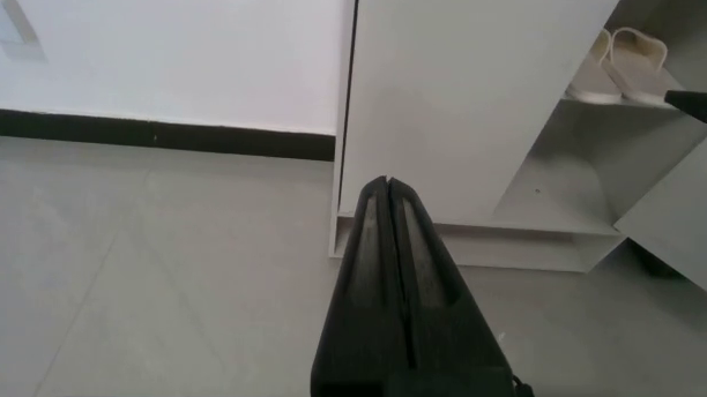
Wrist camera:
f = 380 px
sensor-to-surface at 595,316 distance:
71 centimeters.
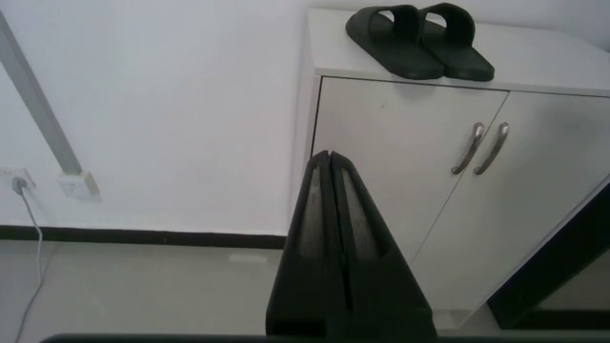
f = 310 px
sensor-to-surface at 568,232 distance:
72 centimeters.
